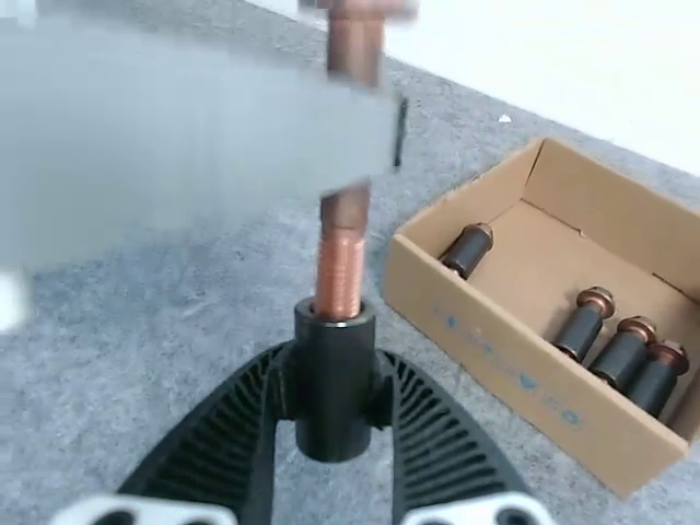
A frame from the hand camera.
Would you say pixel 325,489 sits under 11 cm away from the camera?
no

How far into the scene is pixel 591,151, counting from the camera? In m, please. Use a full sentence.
Looking through the camera, pixel 591,151 is about 0.419 m away.

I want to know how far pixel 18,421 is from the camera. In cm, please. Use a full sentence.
The distance from the camera to pixel 18,421 is 22.0 cm.

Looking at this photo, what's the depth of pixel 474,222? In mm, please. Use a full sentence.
From the lens, pixel 474,222 is about 326 mm away.

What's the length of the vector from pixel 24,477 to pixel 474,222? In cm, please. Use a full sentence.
A straight line from pixel 24,477 to pixel 474,222 would be 27.2 cm long.

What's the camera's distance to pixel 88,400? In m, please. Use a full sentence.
Along the camera's viewing axis, pixel 88,400 is 0.230 m out.

